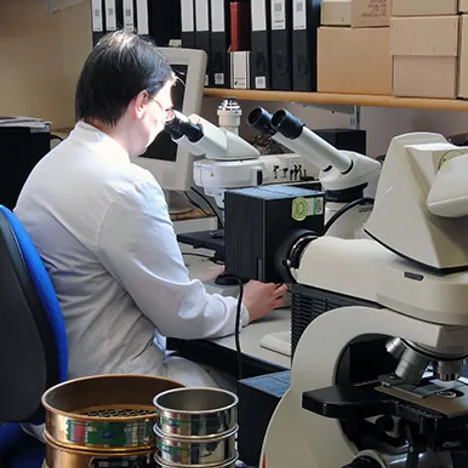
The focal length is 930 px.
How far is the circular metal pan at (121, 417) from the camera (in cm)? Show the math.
Edge pixels: (49, 388), (181, 387)
Real span ≈ 14.2 cm
Apparent span = √((181 − 49)² + (388 − 387)²) = 132 px
Depth = focal length × real span ÷ apparent span = 930 × 14.2 ÷ 132 = 100.0 cm
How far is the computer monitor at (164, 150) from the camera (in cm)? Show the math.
Edge pixels: (182, 47), (163, 189)
Real span ≈ 39.4 cm
Apparent span = √((182 − 163)² + (189 − 47)²) = 143 px
Depth = focal length × real span ÷ apparent span = 930 × 39.4 ÷ 143 = 256.2 cm
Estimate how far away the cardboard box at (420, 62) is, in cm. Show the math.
Edge pixels: (424, 16), (424, 97)
Real span ≈ 17.0 cm
Apparent span = 97 − 16 = 81 px
Depth = focal length × real span ÷ apparent span = 930 × 17.0 ÷ 81 = 195.2 cm
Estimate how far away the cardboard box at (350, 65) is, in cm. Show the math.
Edge pixels: (316, 60), (391, 60)
Real span ≈ 17.8 cm
Apparent span = 391 − 316 = 75 px
Depth = focal length × real span ÷ apparent span = 930 × 17.8 ÷ 75 = 220.7 cm
